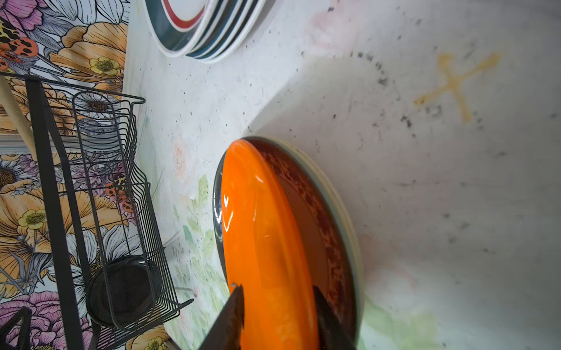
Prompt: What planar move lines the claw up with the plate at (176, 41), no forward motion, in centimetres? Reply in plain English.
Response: Getting the TCP in line with the plate at (176, 41) takes 7.7 cm left and 11.3 cm up.

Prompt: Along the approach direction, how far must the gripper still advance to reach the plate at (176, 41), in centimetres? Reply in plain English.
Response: Along the gripper's pointing direction, the plate at (176, 41) lies ahead of the fingertips by 13.1 cm.

